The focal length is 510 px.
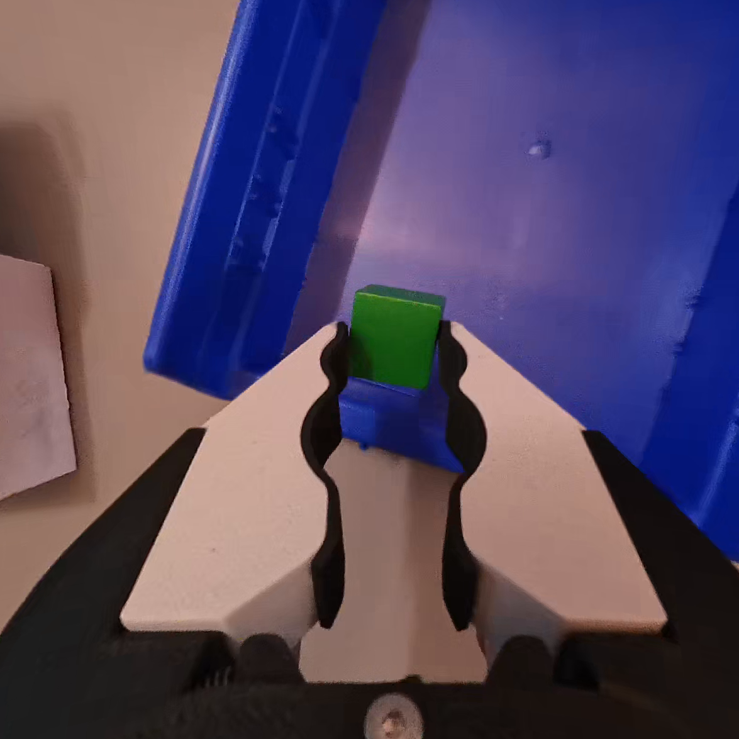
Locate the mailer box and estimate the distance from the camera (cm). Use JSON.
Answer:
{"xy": [13, 371], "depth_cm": 23.0}

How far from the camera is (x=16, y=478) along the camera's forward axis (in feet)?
0.751

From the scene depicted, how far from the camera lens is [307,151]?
8.37 inches

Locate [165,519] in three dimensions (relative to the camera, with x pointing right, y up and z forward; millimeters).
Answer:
(-30, -22, 77)

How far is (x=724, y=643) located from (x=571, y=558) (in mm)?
19

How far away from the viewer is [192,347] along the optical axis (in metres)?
0.174

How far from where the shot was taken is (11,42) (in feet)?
0.858

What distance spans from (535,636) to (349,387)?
0.165 metres

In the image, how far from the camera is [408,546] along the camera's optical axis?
256 millimetres

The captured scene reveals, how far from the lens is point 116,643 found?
0.202 feet

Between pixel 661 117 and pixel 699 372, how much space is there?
0.120 meters

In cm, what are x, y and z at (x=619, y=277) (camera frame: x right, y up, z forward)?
(12.0, 4.4, 23.6)

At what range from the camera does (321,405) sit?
101mm

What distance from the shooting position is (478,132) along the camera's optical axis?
240 millimetres

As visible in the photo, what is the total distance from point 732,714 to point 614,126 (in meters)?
0.248
